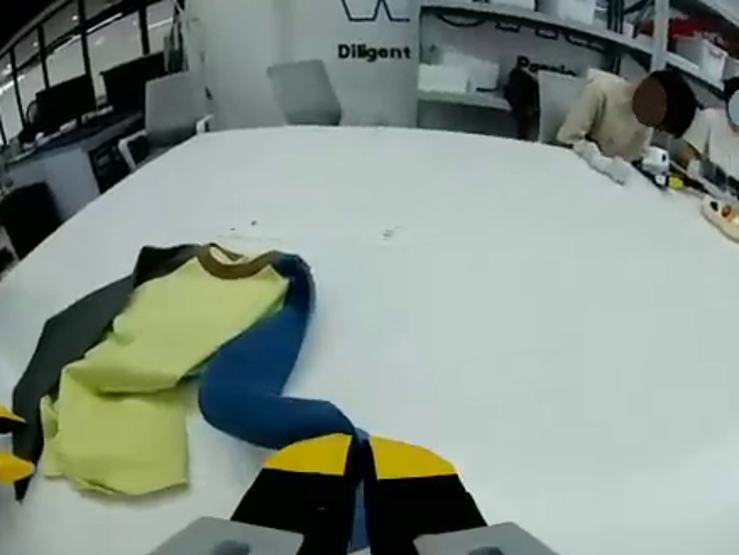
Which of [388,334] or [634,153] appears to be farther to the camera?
[634,153]

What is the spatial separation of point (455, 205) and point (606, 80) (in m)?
1.07

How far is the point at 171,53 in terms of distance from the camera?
1.83m

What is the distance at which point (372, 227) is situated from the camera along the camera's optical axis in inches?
19.56

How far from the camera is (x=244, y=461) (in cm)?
23.2

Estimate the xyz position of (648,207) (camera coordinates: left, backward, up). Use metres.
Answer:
(-0.609, -0.590, 0.149)

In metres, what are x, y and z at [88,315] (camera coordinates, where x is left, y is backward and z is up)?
(0.335, -0.329, -0.047)

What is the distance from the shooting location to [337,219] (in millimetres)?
519

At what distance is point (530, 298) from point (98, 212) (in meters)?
0.81

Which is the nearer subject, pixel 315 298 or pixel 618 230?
pixel 315 298

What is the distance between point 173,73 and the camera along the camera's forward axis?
1.91 meters

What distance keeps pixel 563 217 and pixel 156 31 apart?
12.321ft

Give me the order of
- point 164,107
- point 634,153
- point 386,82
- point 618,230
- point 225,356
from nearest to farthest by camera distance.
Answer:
point 225,356 → point 618,230 → point 634,153 → point 164,107 → point 386,82

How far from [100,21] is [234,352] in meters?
4.36

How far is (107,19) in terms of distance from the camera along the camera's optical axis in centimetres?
221.4

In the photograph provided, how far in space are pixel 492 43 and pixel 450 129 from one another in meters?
0.72

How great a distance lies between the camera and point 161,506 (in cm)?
19.1

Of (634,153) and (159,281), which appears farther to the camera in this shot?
(634,153)

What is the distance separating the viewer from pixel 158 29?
92.69 inches

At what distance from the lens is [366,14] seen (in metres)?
1.97

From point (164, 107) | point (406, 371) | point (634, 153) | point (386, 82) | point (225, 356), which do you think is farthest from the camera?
point (386, 82)

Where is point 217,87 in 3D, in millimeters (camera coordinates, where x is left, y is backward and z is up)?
(1066, -2109, 1358)

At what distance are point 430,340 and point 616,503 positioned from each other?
0.755ft
